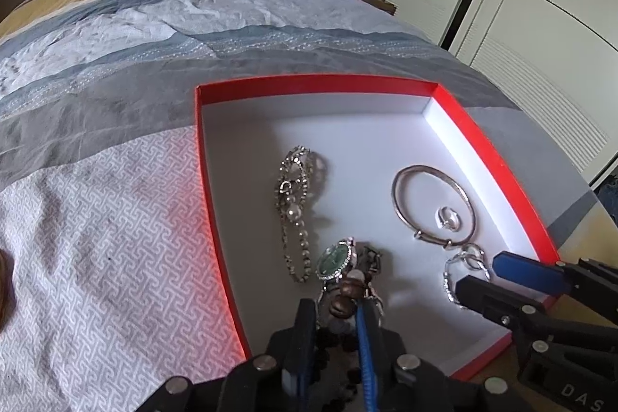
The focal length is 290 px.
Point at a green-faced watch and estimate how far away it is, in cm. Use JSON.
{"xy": [335, 262], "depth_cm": 14.4}
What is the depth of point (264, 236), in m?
0.152
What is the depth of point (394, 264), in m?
0.167
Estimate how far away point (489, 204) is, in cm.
21.4
